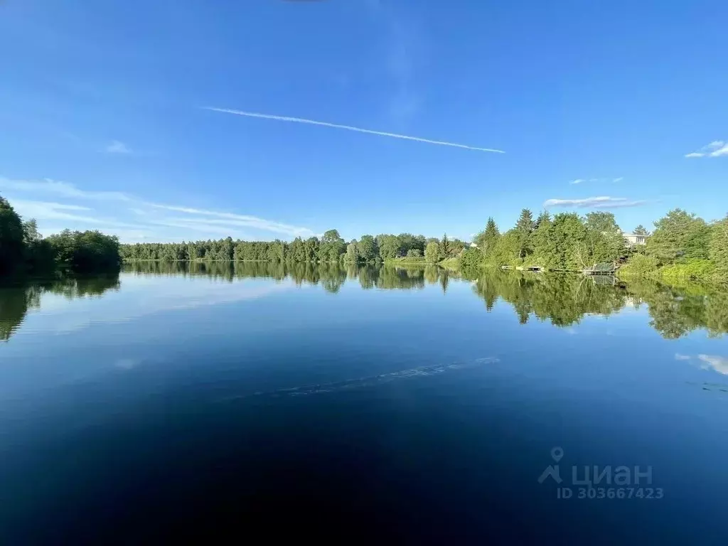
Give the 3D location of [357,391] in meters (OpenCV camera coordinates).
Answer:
(-0.24, 4.14, 12.58)

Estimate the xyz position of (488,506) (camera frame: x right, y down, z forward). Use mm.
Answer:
(2438, 4563, 7020)

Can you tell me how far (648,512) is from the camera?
7.12m

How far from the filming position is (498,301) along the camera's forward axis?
36.3 m

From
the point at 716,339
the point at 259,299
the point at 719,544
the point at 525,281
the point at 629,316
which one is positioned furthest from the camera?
the point at 525,281

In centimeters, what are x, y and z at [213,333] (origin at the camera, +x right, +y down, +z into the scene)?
(-869, 351, 2077)

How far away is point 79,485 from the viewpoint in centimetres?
745

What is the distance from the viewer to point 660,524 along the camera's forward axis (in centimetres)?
683

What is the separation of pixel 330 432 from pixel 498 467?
4244 mm

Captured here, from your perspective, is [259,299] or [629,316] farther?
[259,299]

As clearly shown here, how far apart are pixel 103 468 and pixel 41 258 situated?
85.5 m

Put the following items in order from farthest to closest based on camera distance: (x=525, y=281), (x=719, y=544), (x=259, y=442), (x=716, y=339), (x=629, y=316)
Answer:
(x=525, y=281)
(x=629, y=316)
(x=716, y=339)
(x=259, y=442)
(x=719, y=544)

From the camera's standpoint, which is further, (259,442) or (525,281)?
(525,281)

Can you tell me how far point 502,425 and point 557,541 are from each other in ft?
13.7

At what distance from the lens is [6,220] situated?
2195 inches

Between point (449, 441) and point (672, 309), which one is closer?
point (449, 441)

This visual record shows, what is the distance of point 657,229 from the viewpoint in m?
68.5

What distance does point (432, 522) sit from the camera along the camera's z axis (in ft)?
21.6

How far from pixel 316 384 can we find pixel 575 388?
9.64m

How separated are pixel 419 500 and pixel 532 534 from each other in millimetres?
2024

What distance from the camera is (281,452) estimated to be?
8.70 metres

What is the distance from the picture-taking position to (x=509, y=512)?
6.90 m

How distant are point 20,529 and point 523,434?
10.9 metres
